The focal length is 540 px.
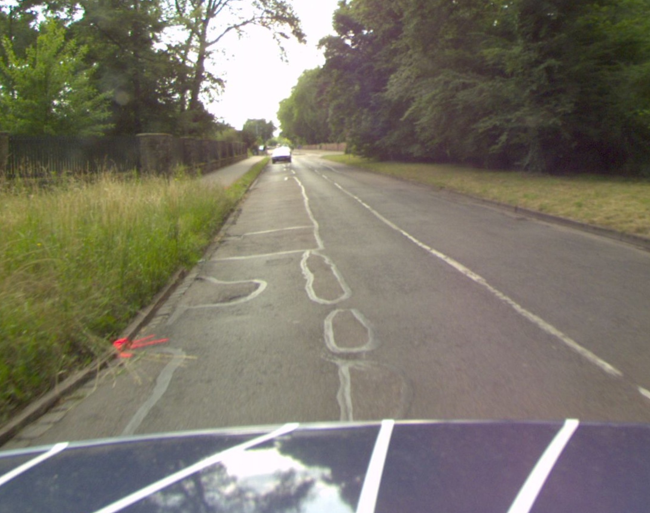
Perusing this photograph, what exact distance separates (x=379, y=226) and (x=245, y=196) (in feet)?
29.5

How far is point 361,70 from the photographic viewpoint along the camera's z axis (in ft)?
112

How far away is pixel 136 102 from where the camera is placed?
2921cm

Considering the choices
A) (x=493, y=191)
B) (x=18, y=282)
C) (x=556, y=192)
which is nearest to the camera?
(x=18, y=282)

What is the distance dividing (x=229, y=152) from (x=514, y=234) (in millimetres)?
37780

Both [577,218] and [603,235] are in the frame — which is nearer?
[603,235]

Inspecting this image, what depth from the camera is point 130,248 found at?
22.0 feet

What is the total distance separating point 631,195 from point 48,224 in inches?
477

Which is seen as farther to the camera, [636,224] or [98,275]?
[636,224]

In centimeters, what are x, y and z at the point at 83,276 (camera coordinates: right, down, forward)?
(-237, 16, 596)

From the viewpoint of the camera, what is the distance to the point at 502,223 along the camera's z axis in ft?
38.1

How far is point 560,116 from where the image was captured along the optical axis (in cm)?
1593

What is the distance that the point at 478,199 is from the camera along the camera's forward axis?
592 inches

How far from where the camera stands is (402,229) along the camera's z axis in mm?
10690

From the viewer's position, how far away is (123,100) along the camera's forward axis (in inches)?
1150

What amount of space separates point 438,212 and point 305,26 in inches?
1572

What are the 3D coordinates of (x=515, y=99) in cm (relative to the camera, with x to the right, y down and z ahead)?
(661, -530, 1749)

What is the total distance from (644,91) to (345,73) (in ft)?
79.7

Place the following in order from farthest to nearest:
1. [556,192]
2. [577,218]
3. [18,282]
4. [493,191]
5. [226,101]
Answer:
[226,101], [493,191], [556,192], [577,218], [18,282]

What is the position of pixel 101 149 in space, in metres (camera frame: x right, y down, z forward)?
(-7.42, -3.70, 19.05)

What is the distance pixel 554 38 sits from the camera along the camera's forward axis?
14.9 metres

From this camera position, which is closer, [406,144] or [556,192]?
[556,192]

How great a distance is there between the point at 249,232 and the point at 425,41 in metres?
13.8
